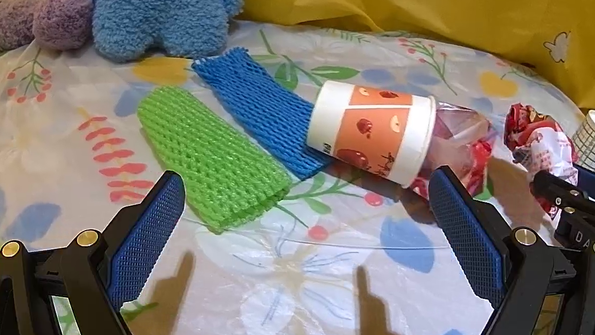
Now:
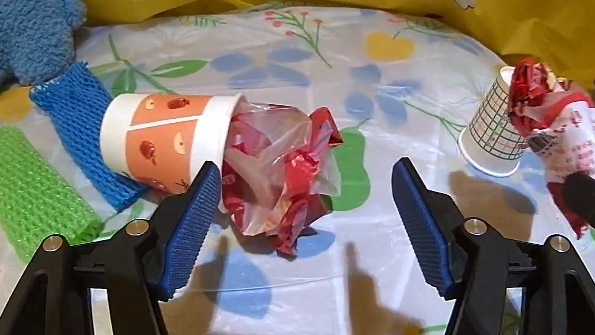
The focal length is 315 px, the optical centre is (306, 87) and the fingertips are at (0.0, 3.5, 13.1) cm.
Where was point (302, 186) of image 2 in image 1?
[480, 165]
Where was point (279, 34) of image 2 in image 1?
[414, 59]
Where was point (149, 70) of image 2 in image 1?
[309, 69]
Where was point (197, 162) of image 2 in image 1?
[408, 140]
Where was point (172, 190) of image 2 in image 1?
[370, 162]
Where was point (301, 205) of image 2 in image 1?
[476, 179]
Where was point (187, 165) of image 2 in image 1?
[399, 142]
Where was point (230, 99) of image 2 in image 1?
[430, 100]
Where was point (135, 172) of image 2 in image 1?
[341, 145]
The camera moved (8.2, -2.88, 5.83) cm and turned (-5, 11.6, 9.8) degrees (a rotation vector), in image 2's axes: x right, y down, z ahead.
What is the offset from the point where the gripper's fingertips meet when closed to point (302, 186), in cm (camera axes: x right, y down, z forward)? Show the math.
Same point in image 1: (480, 165)
Lens distortion: too large to triangulate
Estimated depth ≈ 14.0 cm
Right of the camera ≈ -0.2 cm
Down from the camera ≈ 4.6 cm
From the fingertips = (right, down, depth) − fingertips = (-0.2, 4.6, 14.0) − (0.0, 3.5, 13.1) = (-0.2, 1.1, 0.9) cm
If I closed now, would that point be between the fingertips? maybe
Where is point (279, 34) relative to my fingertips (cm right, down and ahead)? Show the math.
Same point in image 1: (414, 59)
Lens distortion: too large to triangulate
Estimated depth ≈ 37.0 cm
Right of the camera ≈ -3.1 cm
Down from the camera ≈ -6.4 cm
From the fingertips = (right, down, depth) − fingertips = (-3.1, -6.4, 37.0) − (0.0, 3.5, 13.1) = (-3.1, -9.9, 23.9) cm
If I closed now, would that point be between the fingertips? no
